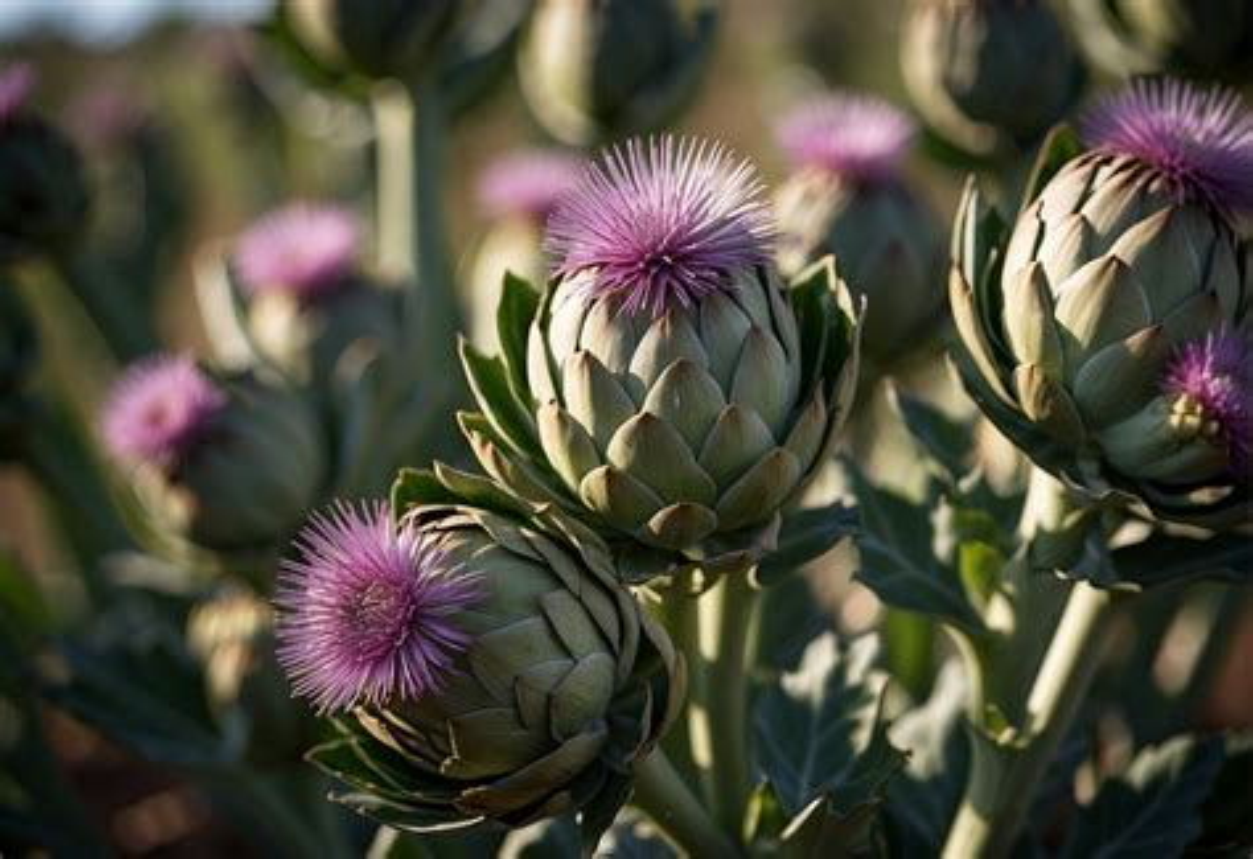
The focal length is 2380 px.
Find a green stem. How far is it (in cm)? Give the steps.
Pixel: (722, 699)
Endpoints: (722, 828), (725, 574)
Size in pixels = √((725 - 722)² + (828 - 574)²) = 254 px
Real size ≈ 9.3 cm
Distance = focal length · real size / size in pixels = 2380 · 9.3 / 254 = 87.1 cm
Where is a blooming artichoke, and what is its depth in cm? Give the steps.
Pixel: (664, 363)
Endpoints: (659, 548), (670, 141)
Size in pixels = √((670 - 659)² + (548 - 141)²) = 407 px
Real size ≈ 13.0 cm
Distance = focal length · real size / size in pixels = 2380 · 13.0 / 407 = 76.0 cm
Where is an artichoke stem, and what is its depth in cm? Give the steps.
Pixel: (1034, 733)
Endpoints: (966, 857), (1106, 590)
Size in pixels = √((1106 - 966)² + (857 - 590)²) = 301 px
Real size ≈ 11.0 cm
Distance = focal length · real size / size in pixels = 2380 · 11.0 / 301 = 87.0 cm
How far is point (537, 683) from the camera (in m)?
0.733
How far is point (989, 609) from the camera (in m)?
0.887
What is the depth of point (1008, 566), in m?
0.870
